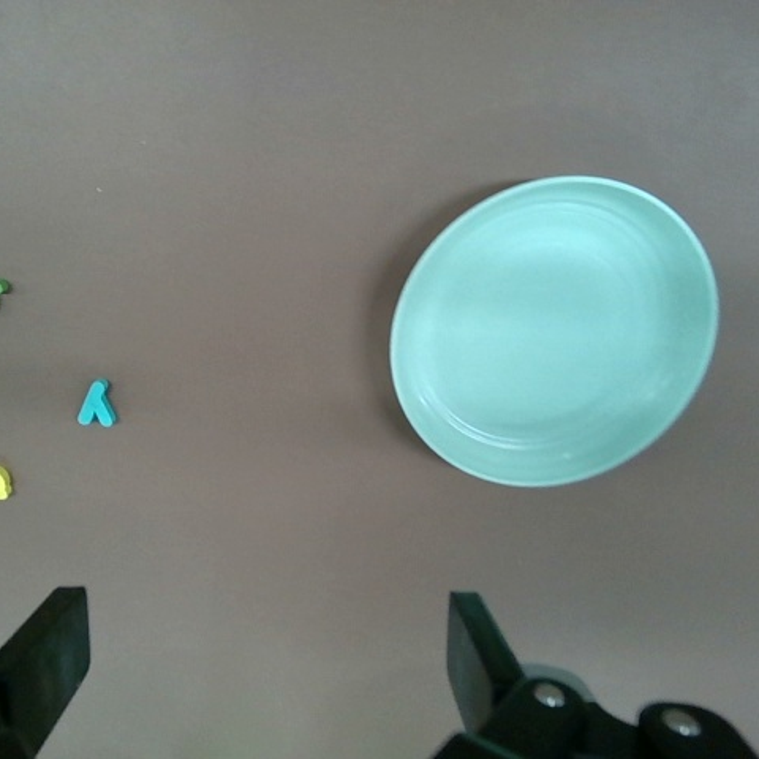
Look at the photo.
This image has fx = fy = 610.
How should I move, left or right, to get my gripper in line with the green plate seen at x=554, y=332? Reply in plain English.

Aligning the TCP with the green plate seen at x=554, y=332 requires a shift to the right.

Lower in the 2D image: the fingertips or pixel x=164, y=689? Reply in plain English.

In the 2D image, pixel x=164, y=689 appears lower than the fingertips.

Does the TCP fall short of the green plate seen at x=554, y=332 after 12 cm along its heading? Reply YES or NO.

YES

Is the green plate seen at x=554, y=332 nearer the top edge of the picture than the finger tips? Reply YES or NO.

YES.

